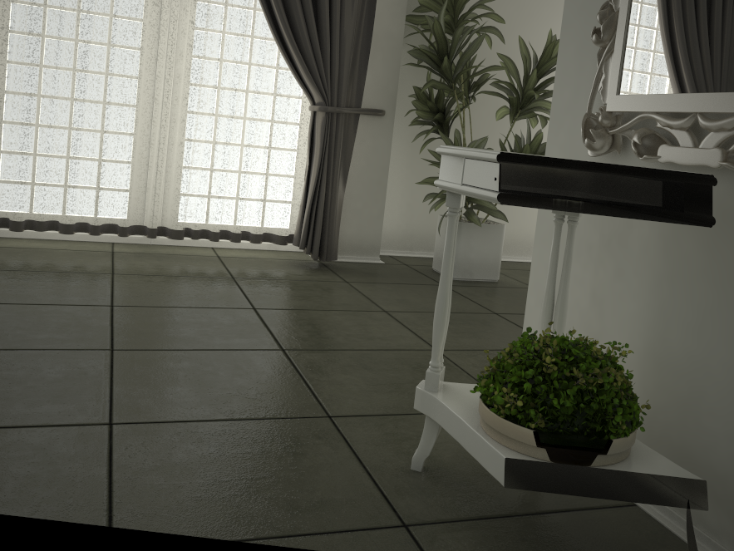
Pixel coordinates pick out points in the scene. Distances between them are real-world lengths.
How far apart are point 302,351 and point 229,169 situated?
6.26 feet

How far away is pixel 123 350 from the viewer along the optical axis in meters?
2.53

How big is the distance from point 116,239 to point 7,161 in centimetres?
77

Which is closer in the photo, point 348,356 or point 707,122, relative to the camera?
point 707,122

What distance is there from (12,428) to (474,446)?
1.13 metres

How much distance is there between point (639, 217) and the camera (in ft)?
5.04

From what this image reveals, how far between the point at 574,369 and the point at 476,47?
3.15m

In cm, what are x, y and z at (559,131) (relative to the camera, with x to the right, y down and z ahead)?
(58, -43, 219)

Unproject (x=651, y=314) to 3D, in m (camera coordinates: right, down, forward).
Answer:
(0.70, 0.10, 1.81)

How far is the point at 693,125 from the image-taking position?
1.67 metres

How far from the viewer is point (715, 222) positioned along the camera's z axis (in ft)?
4.81

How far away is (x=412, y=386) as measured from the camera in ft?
8.11

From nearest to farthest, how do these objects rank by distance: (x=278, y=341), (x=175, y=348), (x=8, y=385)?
(x=8, y=385)
(x=175, y=348)
(x=278, y=341)

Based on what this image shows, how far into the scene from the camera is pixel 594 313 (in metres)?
2.02

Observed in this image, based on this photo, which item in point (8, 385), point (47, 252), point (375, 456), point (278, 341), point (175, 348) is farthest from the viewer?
point (47, 252)

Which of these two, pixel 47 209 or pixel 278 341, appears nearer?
pixel 278 341

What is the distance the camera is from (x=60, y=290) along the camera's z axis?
3217 millimetres

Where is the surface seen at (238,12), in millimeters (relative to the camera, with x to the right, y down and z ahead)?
(-730, -1495, 4059)

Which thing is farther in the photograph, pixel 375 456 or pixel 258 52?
pixel 258 52

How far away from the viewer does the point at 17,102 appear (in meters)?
3.88

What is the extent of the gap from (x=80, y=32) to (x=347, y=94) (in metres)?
1.48

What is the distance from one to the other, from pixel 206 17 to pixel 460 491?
3.15 m

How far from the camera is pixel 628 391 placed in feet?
5.13
